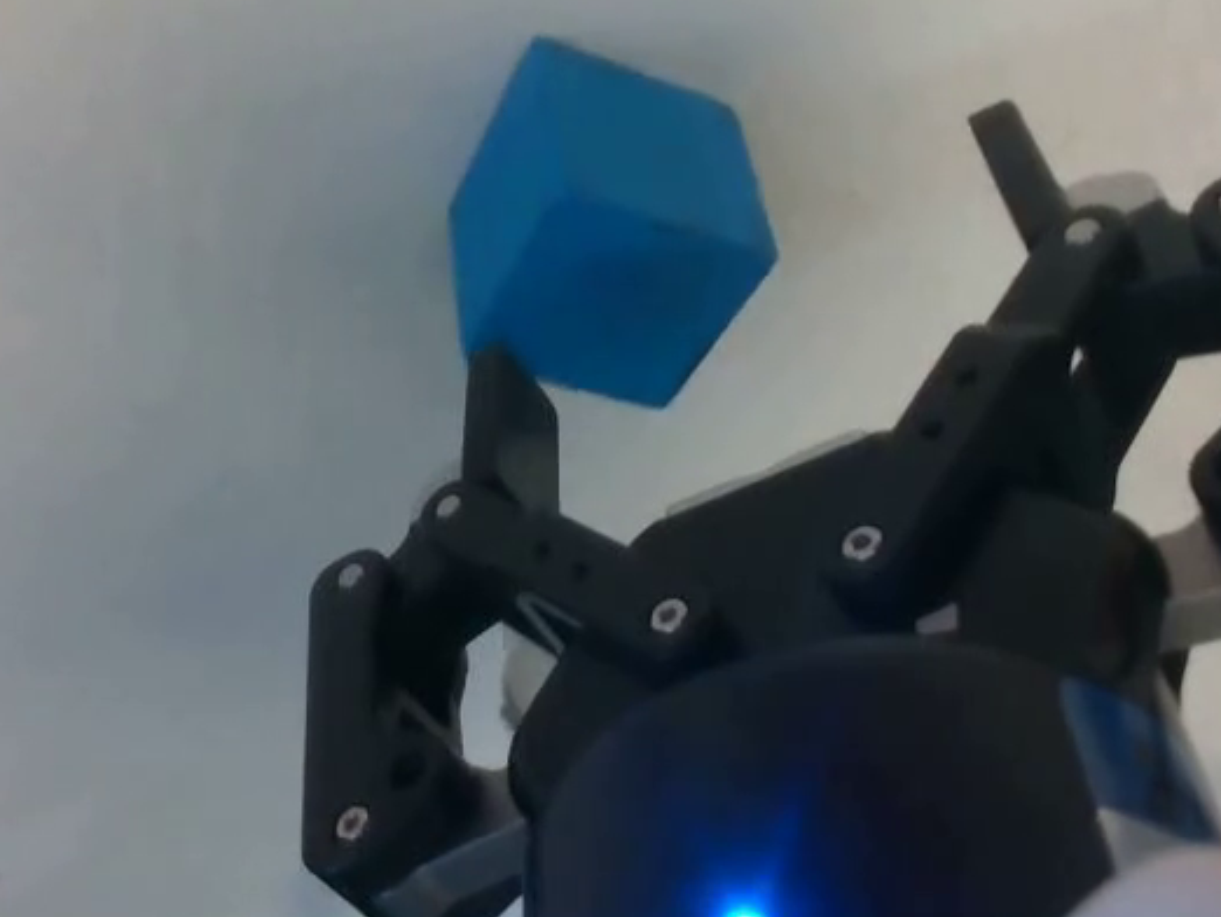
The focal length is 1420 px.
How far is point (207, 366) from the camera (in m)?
0.358
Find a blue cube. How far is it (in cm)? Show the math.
Position in the image: (614, 253)
Edge pixels: (557, 385), (668, 81)
Apparent size = sqrt((668 - 557)^2 + (385 - 81)^2) = 324 px
Actual size ≈ 6.7 cm
Depth = focal length * actual size / apparent size = 1420 * 6.7 / 324 = 29.4 cm
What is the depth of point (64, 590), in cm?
42.4
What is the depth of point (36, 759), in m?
0.495
